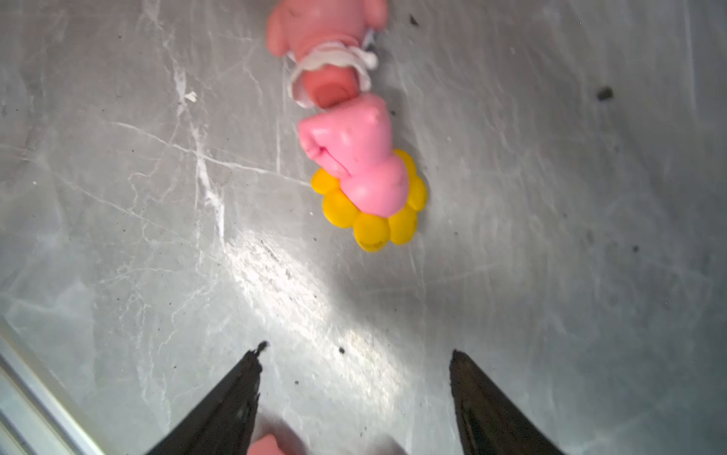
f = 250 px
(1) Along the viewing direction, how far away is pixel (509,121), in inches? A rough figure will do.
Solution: 5 in
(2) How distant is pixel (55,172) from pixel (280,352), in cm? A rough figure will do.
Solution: 19 cm
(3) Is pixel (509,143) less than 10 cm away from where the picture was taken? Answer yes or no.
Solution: no
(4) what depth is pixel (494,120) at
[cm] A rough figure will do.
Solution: 13 cm
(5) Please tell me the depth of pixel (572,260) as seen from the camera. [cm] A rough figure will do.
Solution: 13 cm
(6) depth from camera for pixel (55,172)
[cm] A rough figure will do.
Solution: 17 cm
